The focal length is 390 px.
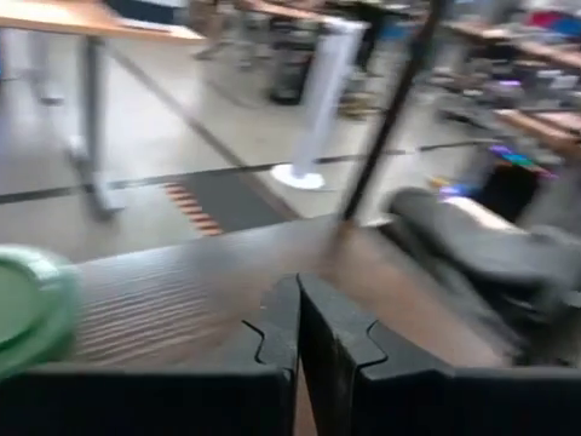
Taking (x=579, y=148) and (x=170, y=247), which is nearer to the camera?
(x=170, y=247)

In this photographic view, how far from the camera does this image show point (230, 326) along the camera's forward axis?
24.2cm

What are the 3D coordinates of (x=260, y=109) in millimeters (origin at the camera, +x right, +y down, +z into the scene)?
(-267, -946, 3430)

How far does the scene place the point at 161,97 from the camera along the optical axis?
3.081 meters

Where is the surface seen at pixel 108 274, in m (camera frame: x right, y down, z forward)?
(-0.119, 0.037, 0.247)

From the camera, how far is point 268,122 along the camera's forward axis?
3.197 metres

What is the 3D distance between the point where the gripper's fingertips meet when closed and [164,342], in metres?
0.141

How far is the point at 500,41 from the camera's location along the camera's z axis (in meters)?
3.930

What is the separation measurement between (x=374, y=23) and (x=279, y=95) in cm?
113.2

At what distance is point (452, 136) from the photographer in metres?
4.096

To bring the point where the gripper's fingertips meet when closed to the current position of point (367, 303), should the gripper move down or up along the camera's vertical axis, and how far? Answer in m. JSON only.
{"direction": "down", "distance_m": 0.044}

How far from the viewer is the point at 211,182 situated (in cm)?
219.0

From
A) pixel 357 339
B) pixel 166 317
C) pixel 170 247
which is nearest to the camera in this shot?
pixel 357 339

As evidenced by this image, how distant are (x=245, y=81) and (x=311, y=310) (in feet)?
13.141

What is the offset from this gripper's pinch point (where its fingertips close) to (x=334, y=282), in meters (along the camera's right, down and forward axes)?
(0.031, 0.030, 0.196)

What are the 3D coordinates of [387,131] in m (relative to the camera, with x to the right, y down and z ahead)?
(0.085, -0.076, 0.353)

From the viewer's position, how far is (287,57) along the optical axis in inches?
135.60

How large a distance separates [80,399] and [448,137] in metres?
4.368

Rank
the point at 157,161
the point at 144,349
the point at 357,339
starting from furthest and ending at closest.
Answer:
the point at 157,161 → the point at 144,349 → the point at 357,339

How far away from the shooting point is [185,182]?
6.949ft

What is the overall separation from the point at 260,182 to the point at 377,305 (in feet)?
6.810

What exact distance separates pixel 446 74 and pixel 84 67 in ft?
12.728

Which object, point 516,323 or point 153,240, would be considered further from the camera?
point 153,240

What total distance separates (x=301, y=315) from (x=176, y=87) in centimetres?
361.4

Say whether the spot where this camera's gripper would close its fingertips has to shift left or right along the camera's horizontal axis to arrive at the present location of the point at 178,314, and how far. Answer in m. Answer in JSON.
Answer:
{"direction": "left", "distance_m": 0.072}

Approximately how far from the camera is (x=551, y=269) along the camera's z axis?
1.578ft

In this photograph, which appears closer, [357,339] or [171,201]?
[357,339]
